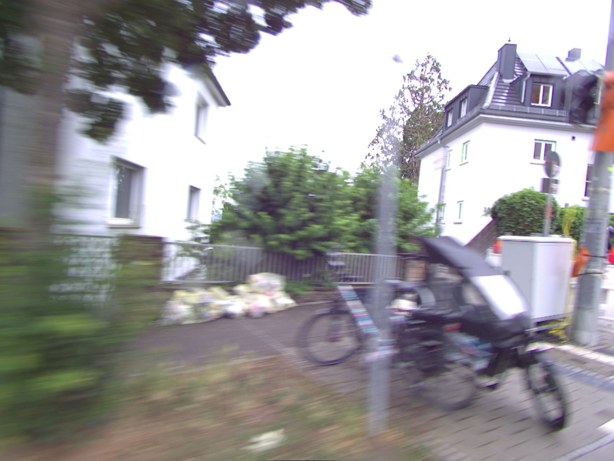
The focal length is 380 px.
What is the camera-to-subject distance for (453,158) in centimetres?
2093

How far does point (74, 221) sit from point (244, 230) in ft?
16.2

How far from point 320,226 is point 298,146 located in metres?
1.55

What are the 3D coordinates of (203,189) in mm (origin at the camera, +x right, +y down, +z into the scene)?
(-4058, -1544, 14768)

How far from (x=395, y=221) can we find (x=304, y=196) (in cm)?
300

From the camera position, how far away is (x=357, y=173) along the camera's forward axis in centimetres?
877

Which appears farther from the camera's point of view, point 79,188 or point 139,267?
point 139,267

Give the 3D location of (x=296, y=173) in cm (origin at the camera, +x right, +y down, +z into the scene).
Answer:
(-22, -109, 750)

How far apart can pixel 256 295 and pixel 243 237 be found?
125 centimetres

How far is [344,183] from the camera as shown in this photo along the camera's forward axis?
827 centimetres

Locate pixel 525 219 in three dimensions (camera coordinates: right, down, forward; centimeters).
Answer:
(586, -28, 1016)

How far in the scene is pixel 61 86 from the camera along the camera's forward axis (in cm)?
211

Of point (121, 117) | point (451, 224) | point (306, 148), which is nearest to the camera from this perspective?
point (121, 117)

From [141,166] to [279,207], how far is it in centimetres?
427

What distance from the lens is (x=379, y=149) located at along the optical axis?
2.58 m

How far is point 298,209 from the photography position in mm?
6990

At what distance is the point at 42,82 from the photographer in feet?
6.71

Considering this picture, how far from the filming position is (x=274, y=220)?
6770mm

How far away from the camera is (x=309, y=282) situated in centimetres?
714

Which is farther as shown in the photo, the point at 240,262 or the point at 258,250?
the point at 240,262

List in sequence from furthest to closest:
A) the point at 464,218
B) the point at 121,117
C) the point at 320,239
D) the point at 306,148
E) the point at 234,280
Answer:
the point at 464,218 > the point at 306,148 > the point at 320,239 > the point at 234,280 > the point at 121,117

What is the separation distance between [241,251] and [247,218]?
2.34 ft

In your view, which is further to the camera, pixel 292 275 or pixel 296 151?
pixel 296 151
